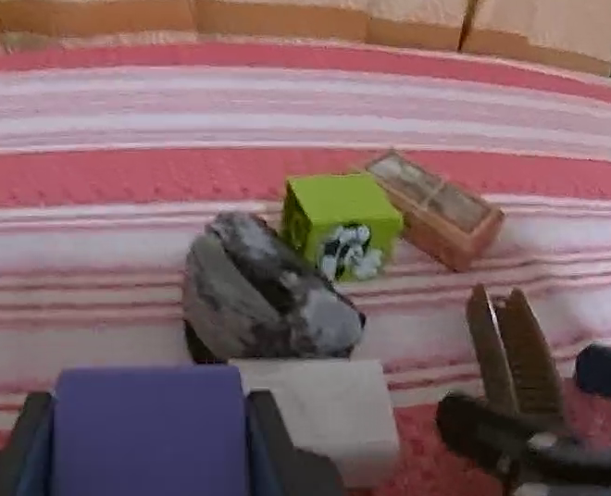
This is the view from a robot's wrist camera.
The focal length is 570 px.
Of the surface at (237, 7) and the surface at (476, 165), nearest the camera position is the surface at (476, 165).
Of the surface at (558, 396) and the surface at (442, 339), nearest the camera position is the surface at (558, 396).
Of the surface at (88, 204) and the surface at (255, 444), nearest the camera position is the surface at (255, 444).
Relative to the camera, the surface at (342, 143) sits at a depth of 327 millimetres.
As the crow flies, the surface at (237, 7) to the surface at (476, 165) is 235 millimetres.
